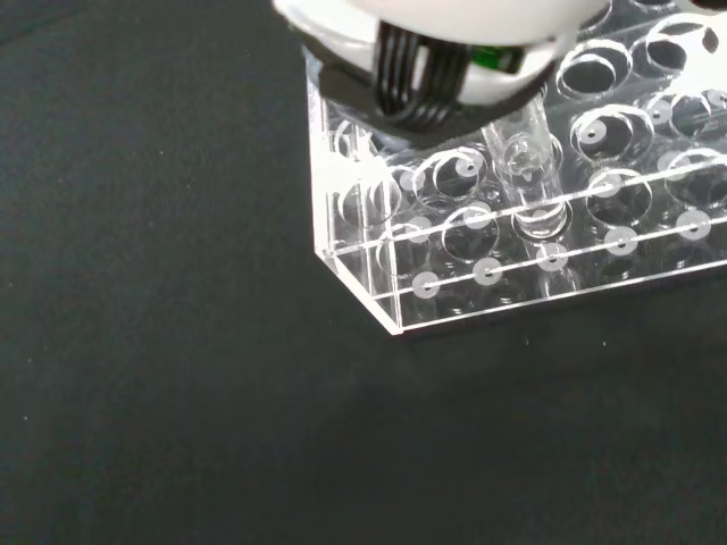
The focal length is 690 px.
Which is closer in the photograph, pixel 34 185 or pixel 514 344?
pixel 514 344

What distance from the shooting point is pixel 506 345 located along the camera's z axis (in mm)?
251

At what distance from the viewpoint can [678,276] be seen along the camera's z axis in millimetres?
241

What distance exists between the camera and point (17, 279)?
0.346 metres

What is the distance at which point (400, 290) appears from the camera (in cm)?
26.9

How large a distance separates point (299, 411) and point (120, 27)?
0.261 metres

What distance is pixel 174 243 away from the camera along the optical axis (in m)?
0.323

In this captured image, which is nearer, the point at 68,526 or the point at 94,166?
the point at 68,526

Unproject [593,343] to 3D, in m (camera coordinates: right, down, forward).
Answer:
(0.079, 0.024, 0.242)

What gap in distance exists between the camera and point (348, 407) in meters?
0.262

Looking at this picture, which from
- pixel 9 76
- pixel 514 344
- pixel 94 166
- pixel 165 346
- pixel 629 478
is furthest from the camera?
pixel 9 76

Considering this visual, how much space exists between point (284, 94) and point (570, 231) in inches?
6.19

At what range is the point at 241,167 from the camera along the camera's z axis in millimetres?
328

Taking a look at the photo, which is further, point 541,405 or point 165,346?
point 165,346

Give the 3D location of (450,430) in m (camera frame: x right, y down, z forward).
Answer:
(0.030, 0.056, 0.246)

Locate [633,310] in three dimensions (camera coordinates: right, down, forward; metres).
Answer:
(0.092, 0.013, 0.242)

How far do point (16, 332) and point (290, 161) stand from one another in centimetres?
15.4

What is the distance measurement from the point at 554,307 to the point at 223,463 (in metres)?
0.139

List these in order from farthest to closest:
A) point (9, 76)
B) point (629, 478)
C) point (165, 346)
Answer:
point (9, 76) → point (165, 346) → point (629, 478)

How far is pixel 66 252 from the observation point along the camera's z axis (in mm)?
343

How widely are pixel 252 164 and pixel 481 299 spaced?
13.2 centimetres

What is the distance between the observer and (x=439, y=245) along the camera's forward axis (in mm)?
272

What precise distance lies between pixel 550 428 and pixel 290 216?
14.3 centimetres
